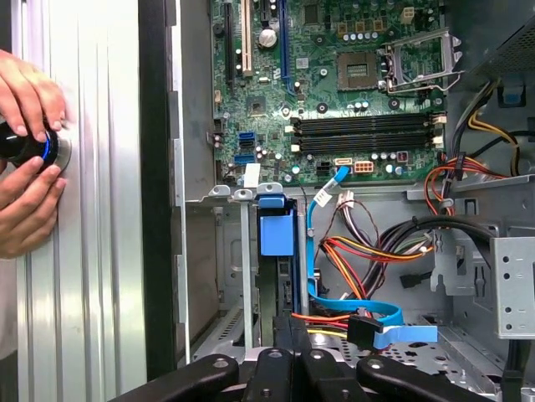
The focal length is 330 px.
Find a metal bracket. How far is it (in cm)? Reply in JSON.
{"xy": [513, 257], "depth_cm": 19.7}
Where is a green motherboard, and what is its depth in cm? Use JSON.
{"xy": [305, 90], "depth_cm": 36.3}
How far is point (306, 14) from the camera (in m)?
0.36
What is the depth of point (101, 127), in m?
0.41
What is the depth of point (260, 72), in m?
0.37
